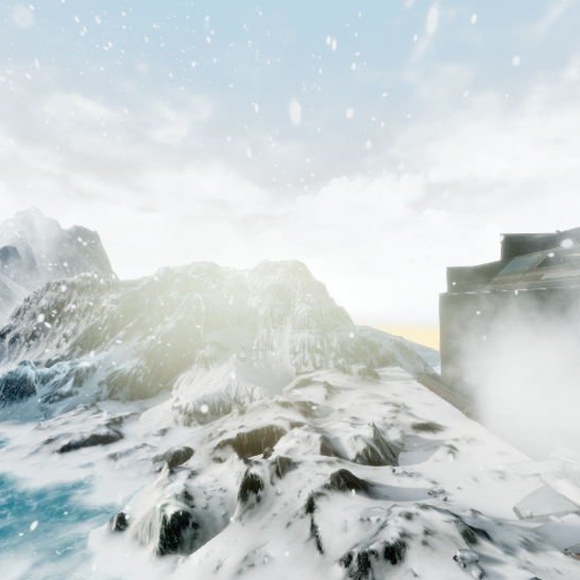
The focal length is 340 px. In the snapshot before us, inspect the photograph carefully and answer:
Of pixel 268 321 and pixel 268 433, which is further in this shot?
pixel 268 321

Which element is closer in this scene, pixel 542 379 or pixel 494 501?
pixel 494 501

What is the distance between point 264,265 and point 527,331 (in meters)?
12.9

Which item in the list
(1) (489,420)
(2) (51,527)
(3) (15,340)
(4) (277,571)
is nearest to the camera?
(4) (277,571)

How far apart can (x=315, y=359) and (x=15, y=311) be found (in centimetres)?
1695

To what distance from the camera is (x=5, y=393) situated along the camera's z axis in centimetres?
1000

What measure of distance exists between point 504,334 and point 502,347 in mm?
319

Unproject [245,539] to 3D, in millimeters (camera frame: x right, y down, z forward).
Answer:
(-592, 3258, 4610)

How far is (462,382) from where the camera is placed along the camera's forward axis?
33.0ft

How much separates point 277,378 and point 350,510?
28.2 feet

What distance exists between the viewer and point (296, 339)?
47.0 ft

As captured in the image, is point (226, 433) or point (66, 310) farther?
point (66, 310)

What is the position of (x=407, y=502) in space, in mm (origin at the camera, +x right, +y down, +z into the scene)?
(1556, 2840, 4774)

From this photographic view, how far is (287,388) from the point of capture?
11916 millimetres

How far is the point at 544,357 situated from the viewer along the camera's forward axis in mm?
6689

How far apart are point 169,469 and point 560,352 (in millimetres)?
7343

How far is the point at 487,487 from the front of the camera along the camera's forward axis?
517cm

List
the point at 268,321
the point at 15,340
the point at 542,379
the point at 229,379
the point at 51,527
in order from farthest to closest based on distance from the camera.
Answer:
the point at 15,340
the point at 268,321
the point at 229,379
the point at 542,379
the point at 51,527

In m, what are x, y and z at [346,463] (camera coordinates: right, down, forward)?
(0.91, 2.85, 5.80)

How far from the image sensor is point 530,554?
140 inches

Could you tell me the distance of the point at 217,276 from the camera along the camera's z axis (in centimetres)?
2058

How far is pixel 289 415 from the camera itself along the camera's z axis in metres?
8.11

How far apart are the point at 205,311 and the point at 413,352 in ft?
33.1
